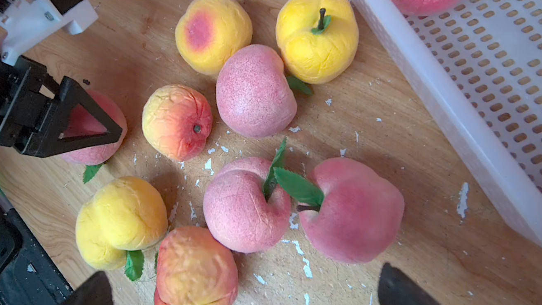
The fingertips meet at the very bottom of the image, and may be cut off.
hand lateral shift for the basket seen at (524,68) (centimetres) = right 24.5
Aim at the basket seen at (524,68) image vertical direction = up
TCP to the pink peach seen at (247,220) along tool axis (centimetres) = 9.4
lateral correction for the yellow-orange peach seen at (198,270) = left
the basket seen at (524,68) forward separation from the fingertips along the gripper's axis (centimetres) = 18.1
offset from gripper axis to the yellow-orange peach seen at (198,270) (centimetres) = left 3.9 / down 10.1
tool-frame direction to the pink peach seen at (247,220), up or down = down
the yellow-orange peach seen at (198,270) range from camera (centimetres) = 21.5
